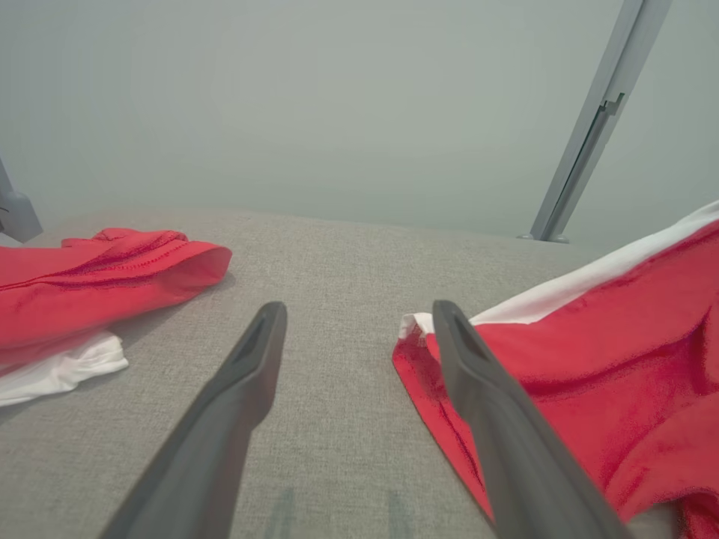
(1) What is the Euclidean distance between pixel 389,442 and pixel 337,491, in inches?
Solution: 1.4 inches
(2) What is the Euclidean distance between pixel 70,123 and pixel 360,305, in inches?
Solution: 24.5 inches
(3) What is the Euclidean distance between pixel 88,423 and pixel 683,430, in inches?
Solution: 11.6 inches
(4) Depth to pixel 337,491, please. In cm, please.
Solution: 16.1 centimetres
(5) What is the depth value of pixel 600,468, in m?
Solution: 0.166 metres
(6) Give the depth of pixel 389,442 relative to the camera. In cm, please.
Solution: 18.2 centimetres
